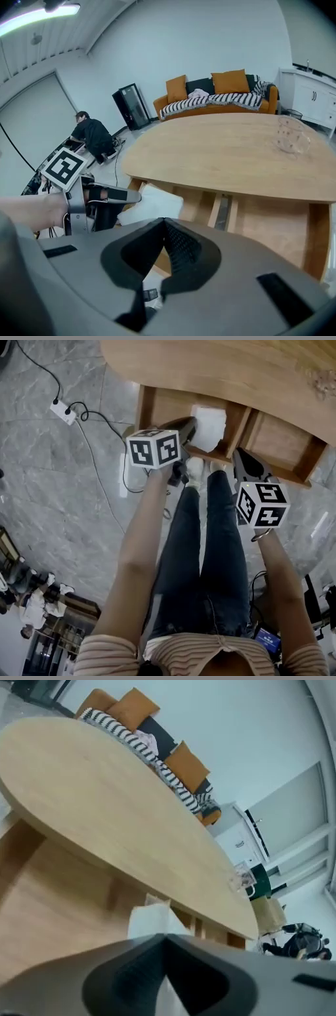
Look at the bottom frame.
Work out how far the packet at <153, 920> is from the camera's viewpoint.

Its depth is about 4.7 inches.

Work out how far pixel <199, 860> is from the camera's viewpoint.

Its depth is about 14.3 inches.

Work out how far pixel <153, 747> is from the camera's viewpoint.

Its depth is about 55.1 inches.

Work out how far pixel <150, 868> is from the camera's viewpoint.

Its depth is about 7.5 inches.

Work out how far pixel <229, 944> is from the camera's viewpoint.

Its depth is about 18.2 inches.

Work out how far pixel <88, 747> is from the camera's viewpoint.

Its depth is about 9.8 inches.

